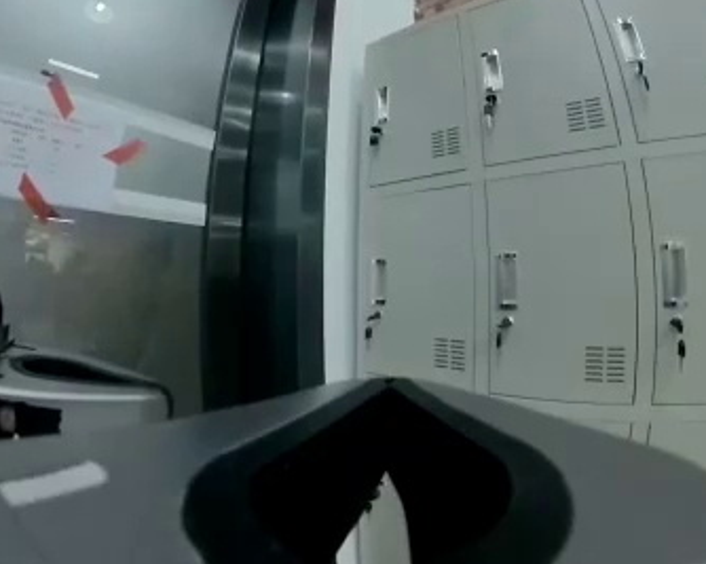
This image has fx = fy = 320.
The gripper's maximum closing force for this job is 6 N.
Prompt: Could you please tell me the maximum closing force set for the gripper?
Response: The maximum closing force is set to 6 N.

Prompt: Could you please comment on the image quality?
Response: The image is somewhat soft and low in resolution, with visible wide-angle distortion.

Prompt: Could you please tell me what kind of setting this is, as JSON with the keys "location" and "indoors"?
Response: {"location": "room or corridor with storage furniture along a wall", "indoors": true}

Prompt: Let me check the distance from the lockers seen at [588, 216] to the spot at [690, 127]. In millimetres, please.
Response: 243 millimeters

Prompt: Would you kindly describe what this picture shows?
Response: A gripper's grey and black parts fill the bottom of the view, with light grey metal lockers with keys in their locks on the right and a glossy panel with paper held on by red tape on the left.

